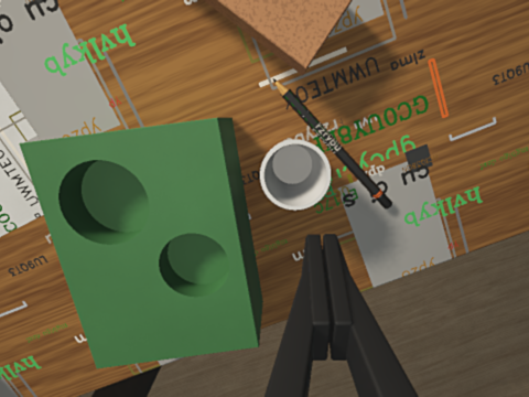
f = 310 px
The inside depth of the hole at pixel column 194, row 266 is 1.7cm.
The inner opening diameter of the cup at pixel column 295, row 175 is 4.1cm.
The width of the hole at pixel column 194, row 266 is 4.6cm.
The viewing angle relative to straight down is 15 deg.
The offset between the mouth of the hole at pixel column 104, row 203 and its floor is 2.3cm.
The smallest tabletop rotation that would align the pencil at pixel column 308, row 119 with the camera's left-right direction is 45 deg.
